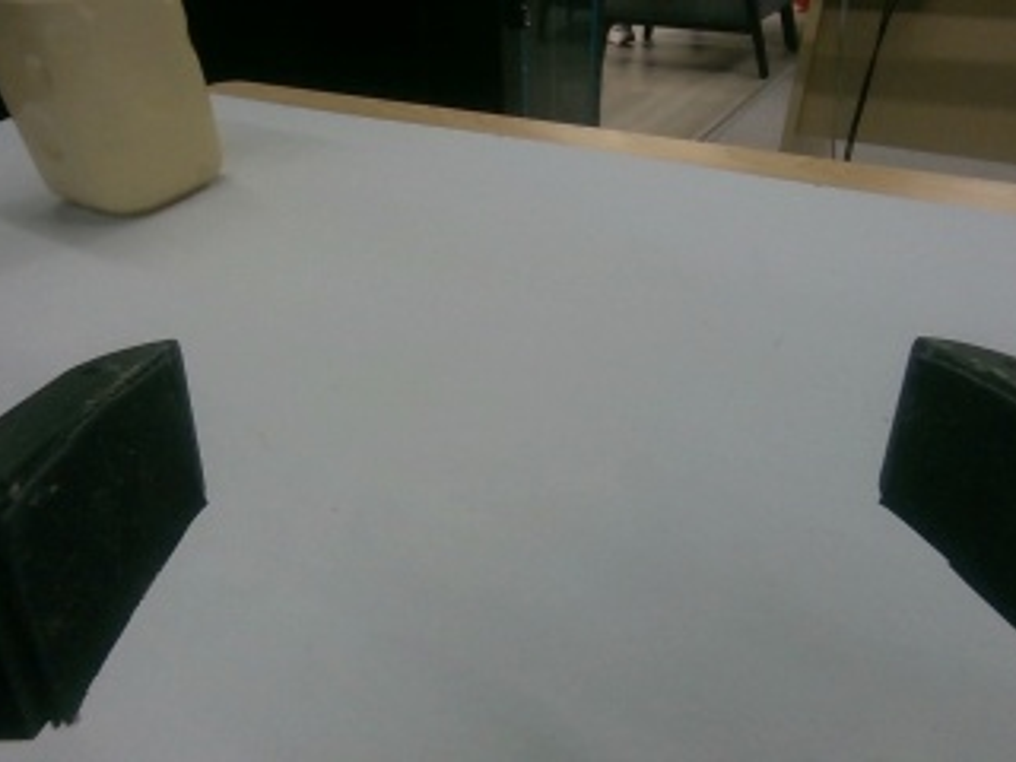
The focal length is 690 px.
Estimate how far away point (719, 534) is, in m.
0.188
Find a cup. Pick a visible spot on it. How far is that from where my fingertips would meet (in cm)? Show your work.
Where the fingertips would meet: pixel (545, 420), depth ~ 11.2 cm
Cup: pixel (112, 96), depth ~ 34.8 cm
Ahead = object depth - fingertip depth = 34.8 - 11.2 = 23.6 cm
Right of the fingertips ~ -20.1 cm
Down from the fingertips ~ -15.0 cm
Distance = sqrt(ahead**2 + right**2 + down**2) = sqrt(23.6**2 + (-20.1)**2 + (-15.0)**2) = 34.4 cm
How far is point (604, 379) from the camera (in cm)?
24.7
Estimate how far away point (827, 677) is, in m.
0.154
